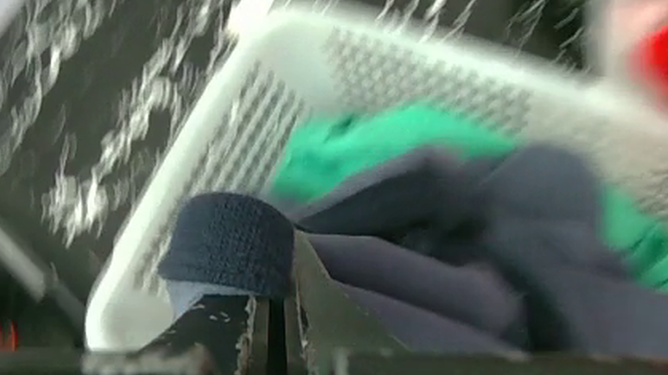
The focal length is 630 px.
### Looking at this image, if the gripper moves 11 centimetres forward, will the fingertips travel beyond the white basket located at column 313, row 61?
No

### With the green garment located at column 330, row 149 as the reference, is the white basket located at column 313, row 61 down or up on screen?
Up

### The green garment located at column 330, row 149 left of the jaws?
No

